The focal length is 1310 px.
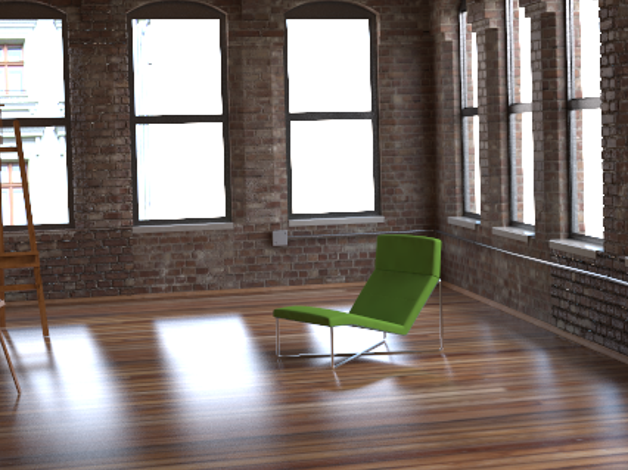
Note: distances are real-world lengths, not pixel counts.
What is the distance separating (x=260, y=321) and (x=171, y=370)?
2.14 meters

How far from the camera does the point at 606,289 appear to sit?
340 inches

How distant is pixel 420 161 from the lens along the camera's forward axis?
13.1 m

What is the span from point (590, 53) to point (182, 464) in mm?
4592

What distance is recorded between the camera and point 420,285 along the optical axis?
8.96 metres

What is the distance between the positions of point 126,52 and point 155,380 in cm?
502

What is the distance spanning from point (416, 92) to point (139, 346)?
4542 millimetres

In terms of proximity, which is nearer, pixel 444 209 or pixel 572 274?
pixel 572 274

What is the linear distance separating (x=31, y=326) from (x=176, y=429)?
4.42 m

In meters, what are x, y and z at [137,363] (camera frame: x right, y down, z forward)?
(-1.18, 0.87, 9.11)

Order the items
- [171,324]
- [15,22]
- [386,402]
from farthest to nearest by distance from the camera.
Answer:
[15,22], [171,324], [386,402]

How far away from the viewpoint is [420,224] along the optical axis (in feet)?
43.1

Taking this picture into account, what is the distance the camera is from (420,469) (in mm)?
5949

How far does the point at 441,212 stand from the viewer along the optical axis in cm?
1291

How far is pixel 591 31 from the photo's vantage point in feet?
30.1

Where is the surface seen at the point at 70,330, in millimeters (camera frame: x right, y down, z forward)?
(-1933, 759, 10786)

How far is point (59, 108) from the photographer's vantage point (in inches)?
499

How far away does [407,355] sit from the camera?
8939 millimetres

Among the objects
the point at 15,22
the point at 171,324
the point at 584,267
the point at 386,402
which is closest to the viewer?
the point at 386,402

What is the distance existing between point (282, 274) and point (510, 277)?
292cm

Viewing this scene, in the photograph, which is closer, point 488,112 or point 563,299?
point 563,299

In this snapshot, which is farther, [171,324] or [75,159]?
[75,159]

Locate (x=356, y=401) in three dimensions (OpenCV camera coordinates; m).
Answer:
(0.24, 0.95, 7.51)
